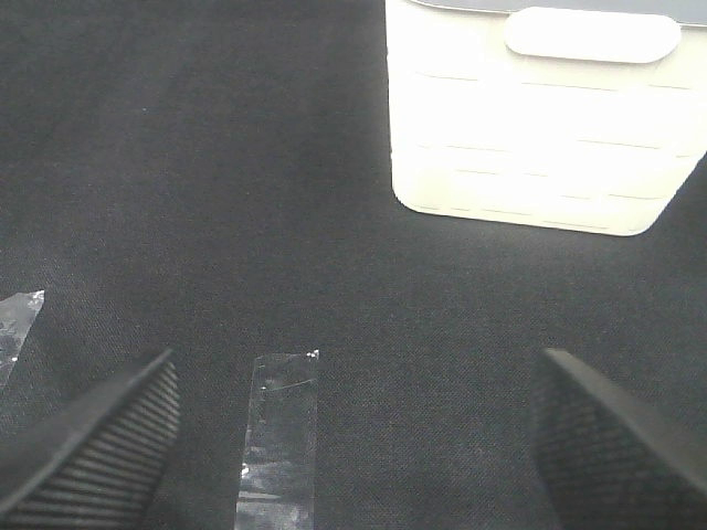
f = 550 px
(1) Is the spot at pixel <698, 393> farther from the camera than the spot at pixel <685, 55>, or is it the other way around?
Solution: the spot at pixel <698, 393>
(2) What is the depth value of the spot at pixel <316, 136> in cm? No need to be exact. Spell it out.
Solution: fifty-two centimetres
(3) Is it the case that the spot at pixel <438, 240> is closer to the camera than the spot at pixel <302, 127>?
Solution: yep
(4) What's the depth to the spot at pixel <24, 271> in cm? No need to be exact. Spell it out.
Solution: forty-three centimetres
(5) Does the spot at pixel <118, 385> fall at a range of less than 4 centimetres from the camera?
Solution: nope
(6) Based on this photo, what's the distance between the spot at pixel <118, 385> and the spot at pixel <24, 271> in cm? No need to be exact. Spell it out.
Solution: thirty-nine centimetres
